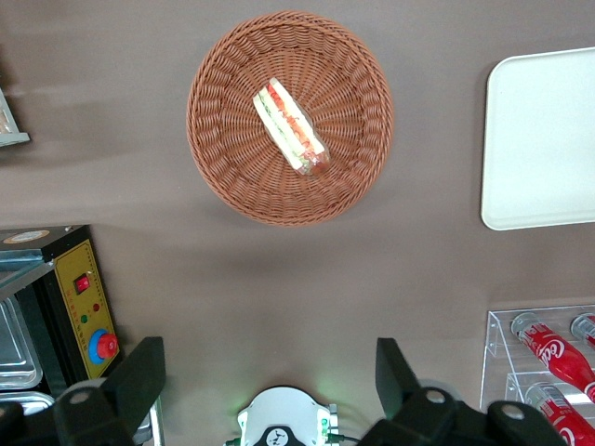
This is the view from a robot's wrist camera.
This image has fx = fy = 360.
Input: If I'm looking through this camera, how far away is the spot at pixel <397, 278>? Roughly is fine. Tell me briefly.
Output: Relative to the camera, the spot at pixel <397, 278> sits at a depth of 25 in.
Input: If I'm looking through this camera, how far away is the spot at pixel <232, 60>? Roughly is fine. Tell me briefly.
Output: Relative to the camera, the spot at pixel <232, 60> sits at a depth of 20 in.
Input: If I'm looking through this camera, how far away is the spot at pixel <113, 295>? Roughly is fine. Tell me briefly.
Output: Relative to the camera, the spot at pixel <113, 295> sits at a depth of 26 in.
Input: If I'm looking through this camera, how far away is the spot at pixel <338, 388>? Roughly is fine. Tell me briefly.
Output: Relative to the camera, the spot at pixel <338, 388> sits at a depth of 28 in.
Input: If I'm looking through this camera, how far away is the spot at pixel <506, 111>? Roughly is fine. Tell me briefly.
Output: Relative to the camera, the spot at pixel <506, 111> sits at a depth of 21 in.
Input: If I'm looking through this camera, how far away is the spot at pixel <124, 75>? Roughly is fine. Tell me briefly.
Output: Relative to the camera, the spot at pixel <124, 75> sits at a depth of 21 in.
